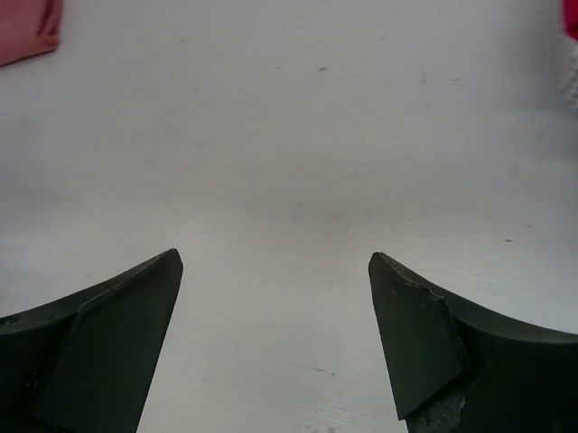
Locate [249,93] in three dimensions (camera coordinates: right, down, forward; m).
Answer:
(-0.048, -0.157, 0.431)

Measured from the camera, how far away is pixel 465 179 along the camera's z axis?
0.335m

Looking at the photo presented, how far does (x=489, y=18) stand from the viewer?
14.51 inches

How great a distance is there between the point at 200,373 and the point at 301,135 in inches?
10.90

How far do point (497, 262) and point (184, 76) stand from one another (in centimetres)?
42.7

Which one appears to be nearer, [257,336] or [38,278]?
[257,336]

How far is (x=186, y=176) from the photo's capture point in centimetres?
42.7

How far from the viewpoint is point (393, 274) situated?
120 millimetres

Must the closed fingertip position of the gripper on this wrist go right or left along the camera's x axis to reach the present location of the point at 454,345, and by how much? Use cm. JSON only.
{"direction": "right", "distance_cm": 4.2}

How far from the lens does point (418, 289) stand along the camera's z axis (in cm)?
10.1

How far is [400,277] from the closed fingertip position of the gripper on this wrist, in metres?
0.056

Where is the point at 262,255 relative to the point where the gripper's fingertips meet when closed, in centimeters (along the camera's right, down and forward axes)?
(-2.2, 1.9, 22.6)

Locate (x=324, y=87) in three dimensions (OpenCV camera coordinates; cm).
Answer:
(4.1, -15.4, 40.4)

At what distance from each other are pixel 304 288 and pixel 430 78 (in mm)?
255

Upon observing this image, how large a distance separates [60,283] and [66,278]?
11 millimetres

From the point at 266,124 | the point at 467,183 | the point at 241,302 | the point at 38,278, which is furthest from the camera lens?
the point at 38,278

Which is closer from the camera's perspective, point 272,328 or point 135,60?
point 272,328

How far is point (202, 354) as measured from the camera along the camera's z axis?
367 mm

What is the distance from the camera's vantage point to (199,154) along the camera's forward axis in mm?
430

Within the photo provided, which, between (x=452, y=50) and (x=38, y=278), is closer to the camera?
(x=452, y=50)

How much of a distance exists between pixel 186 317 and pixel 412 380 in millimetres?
323

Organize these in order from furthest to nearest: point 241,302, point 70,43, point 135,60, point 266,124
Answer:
point 70,43
point 135,60
point 266,124
point 241,302

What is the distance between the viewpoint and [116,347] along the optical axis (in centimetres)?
9.5

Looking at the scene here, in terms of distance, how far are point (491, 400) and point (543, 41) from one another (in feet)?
1.358

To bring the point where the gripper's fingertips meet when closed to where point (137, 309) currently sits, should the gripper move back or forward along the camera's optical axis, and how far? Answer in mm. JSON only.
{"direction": "back", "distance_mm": 41}

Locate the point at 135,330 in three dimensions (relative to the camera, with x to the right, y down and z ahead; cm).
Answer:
(-4.7, 3.3, 10.7)

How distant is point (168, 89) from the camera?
47.0 centimetres
